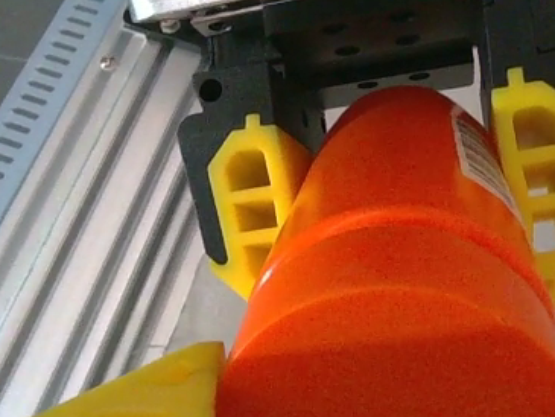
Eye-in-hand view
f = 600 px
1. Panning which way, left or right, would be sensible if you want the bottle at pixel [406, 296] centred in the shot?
right
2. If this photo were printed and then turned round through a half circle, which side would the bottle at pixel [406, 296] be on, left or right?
left
